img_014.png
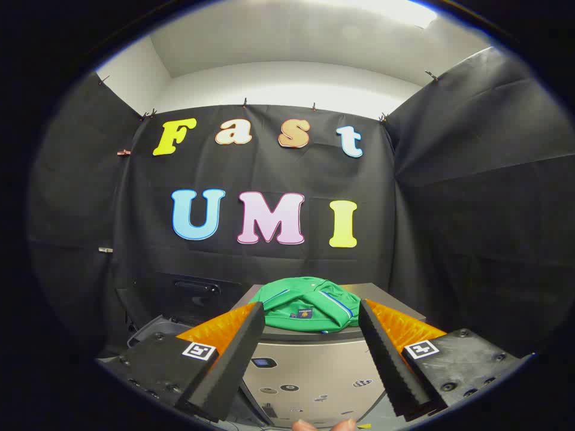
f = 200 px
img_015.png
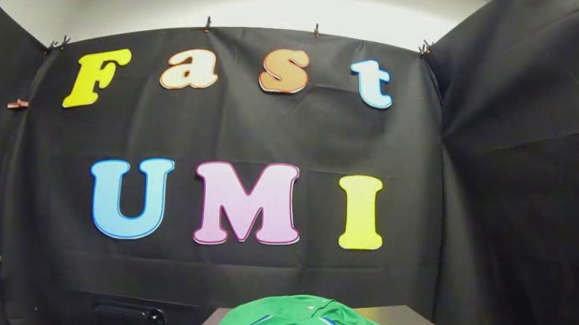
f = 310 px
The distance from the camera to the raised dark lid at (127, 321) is 50.0cm.
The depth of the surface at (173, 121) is 109.5cm.
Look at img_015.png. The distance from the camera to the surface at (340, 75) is 127.2cm.
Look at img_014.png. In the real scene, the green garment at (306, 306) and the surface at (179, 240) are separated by 90.6cm, point to point.
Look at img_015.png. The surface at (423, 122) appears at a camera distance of 118.6cm.
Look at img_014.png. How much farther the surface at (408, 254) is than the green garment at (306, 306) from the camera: 58.9cm.
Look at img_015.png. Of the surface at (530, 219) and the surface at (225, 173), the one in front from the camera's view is the surface at (530, 219).
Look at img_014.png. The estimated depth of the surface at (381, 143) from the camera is 117.1cm.
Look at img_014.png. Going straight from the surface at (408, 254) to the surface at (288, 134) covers 110.2cm.
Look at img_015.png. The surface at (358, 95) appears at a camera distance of 124.5cm.
